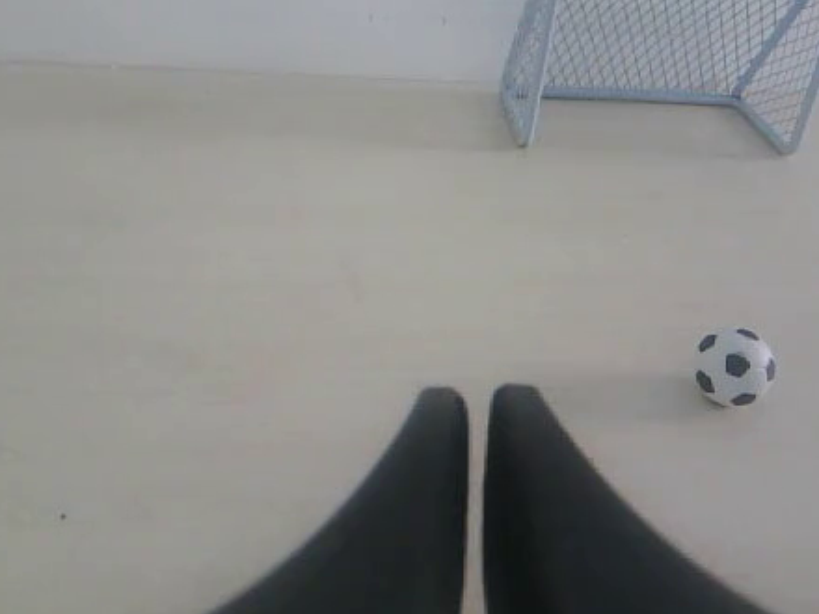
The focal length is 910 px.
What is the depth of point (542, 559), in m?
0.075
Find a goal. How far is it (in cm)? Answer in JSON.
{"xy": [639, 32], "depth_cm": 67.4}
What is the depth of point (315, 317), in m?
0.438
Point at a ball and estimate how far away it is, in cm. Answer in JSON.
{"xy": [734, 360], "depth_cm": 39.7}
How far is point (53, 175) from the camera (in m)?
0.519
